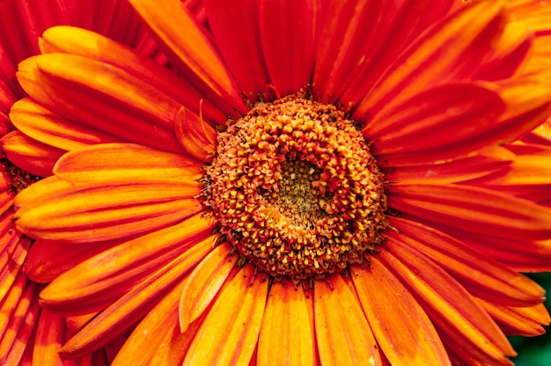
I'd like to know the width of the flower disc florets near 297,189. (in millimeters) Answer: 28
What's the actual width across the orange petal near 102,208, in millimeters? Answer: 9
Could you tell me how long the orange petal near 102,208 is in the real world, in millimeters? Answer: 28
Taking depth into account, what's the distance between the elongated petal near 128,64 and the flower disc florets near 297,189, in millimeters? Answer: 38
